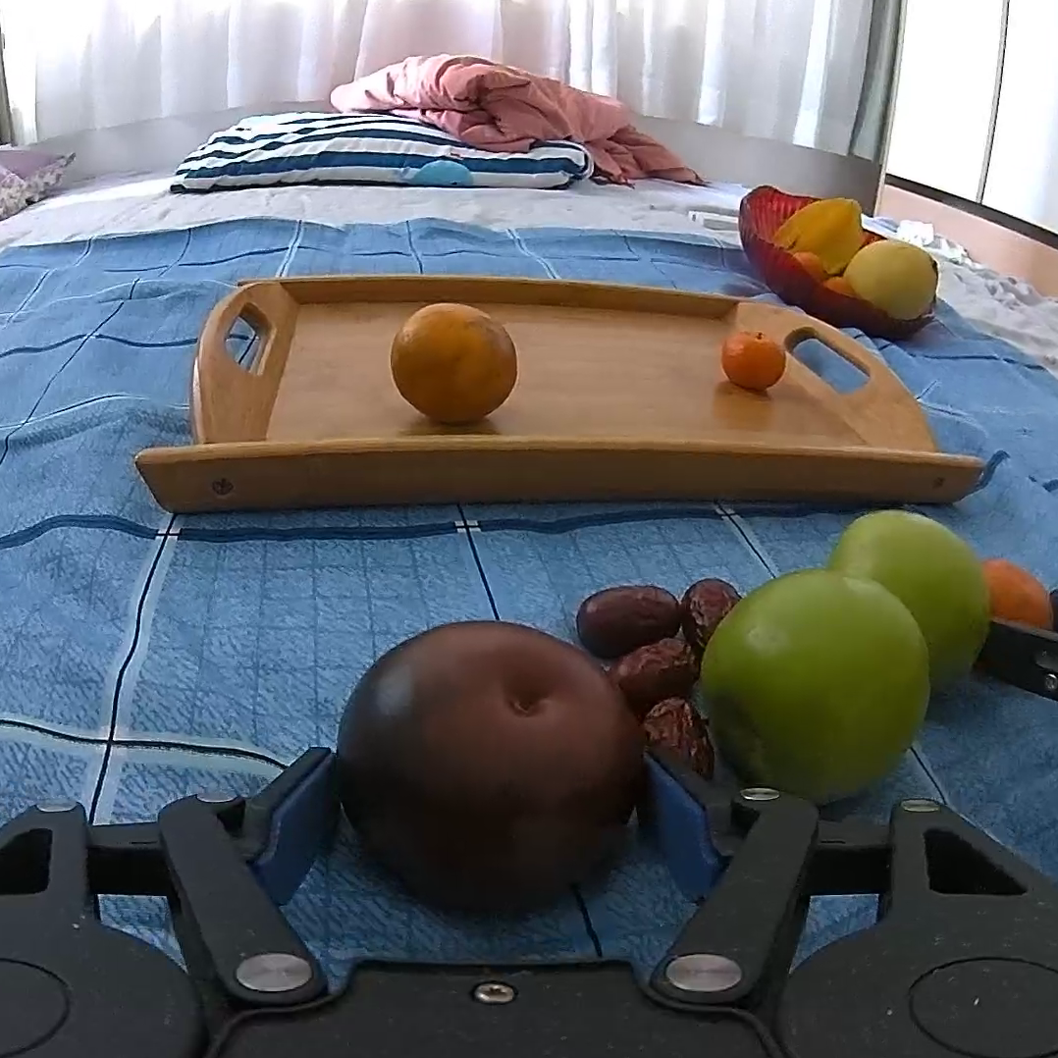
Query: What gripper opening do I need for the dark purple round plum in millimetres? A rough figure will do.
Result: 58
Query: Now find how far the dark purple round plum @ (x=492, y=760) is from the blue checked bed blanket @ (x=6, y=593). [millimetres] A rough figure will do.
Result: 183
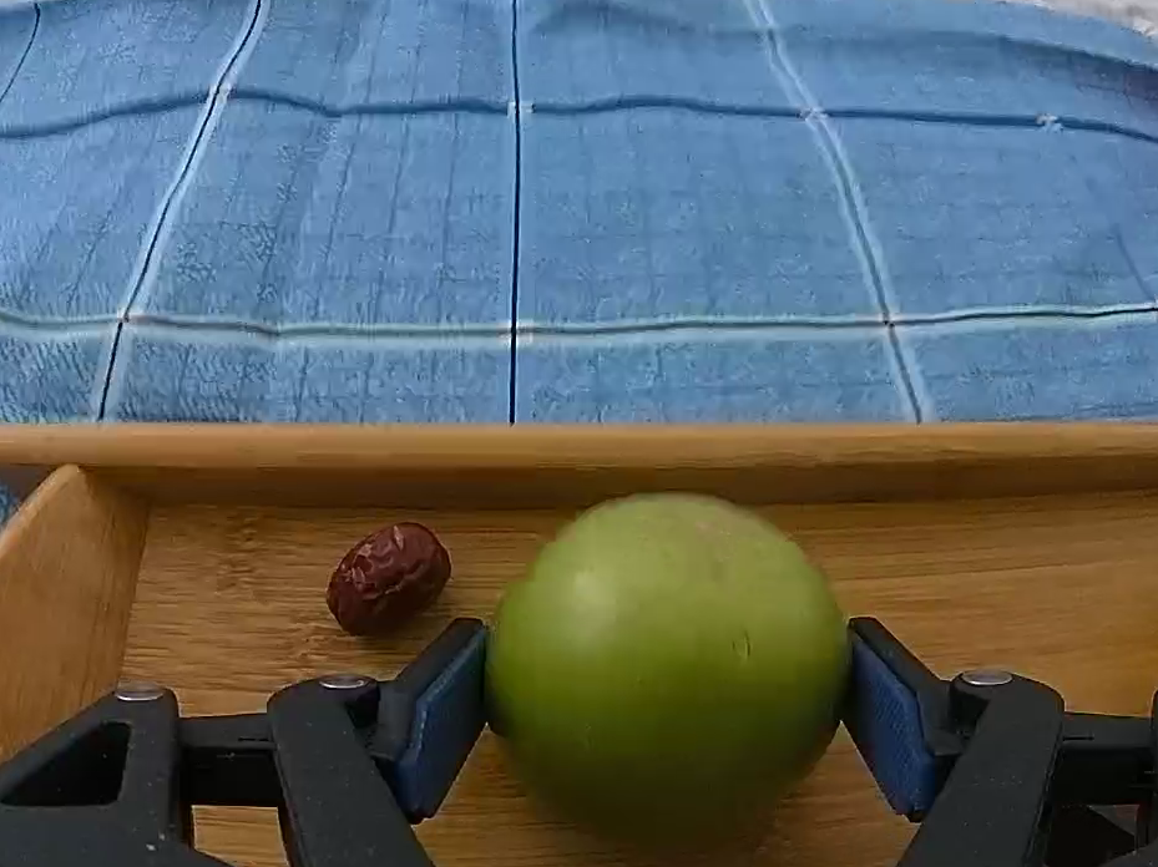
Query: What gripper opening do I need for the green apple in millimetres? A rough figure will do.
Result: 51
Query: Now find how far the green apple @ (x=671, y=660) is from the wooden tray @ (x=652, y=455). [millimetres] A rough figure will do.
Result: 84
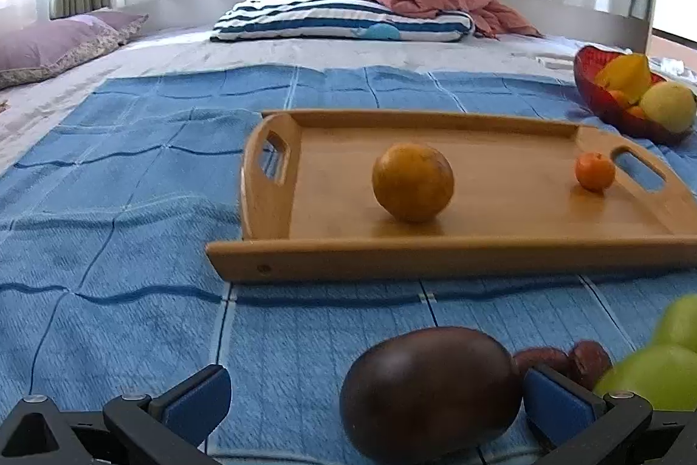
Query: What gripper opening do I need for the dark brown fruit in millimetres? A rough figure will do.
Result: 61
Query: Now find how far the dark brown fruit @ (x=431, y=397) is from the wooden tray @ (x=504, y=254). [millimetres] A rough figure will do.
Result: 145
